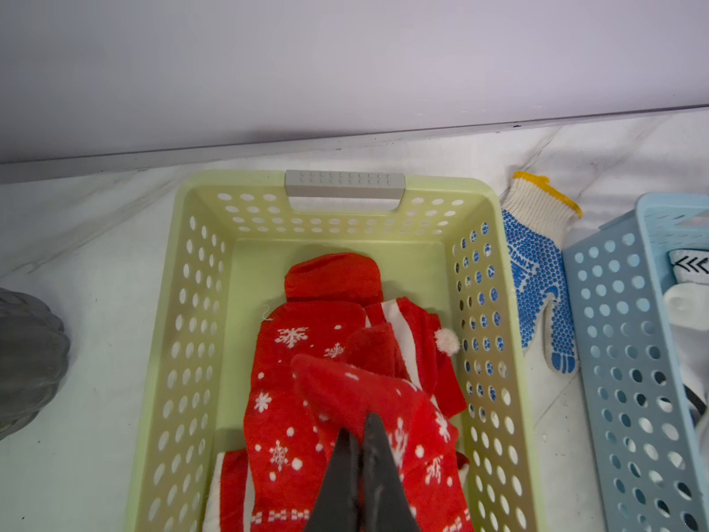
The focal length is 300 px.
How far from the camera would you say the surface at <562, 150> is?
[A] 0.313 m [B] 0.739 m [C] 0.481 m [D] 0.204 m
[A]
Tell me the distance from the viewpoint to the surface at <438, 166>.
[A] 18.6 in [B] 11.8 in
[B]
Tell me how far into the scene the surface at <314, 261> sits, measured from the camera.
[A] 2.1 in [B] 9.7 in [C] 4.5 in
[B]
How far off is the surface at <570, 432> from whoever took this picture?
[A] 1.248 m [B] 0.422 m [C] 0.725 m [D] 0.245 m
[D]
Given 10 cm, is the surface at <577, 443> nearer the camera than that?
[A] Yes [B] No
[B]
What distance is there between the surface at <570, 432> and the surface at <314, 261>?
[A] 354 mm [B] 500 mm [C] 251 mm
[C]
